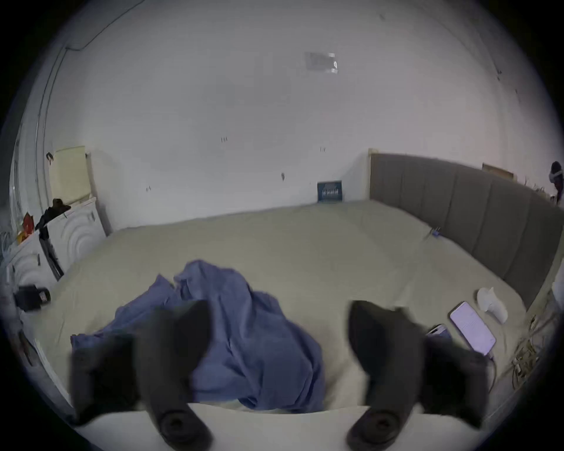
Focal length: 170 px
What's the camera's distance to point x=400, y=230, in cm? Number only. 54.8
Checking: how far is point x=313, y=221 from my camera right now, in cm? Number only. 77.2
How far off is point x=139, y=186 from whoever took this picture, in cm? Number only. 92.7
What distance is point x=298, y=155 from the camera at, in cm? Number only. 99.0
Please tell me the depth of point x=393, y=147 as seen from the camera. [cm] Number only. 99.7
how far away is point x=276, y=117 from the camera in this shot
[cm] Number only. 88.2
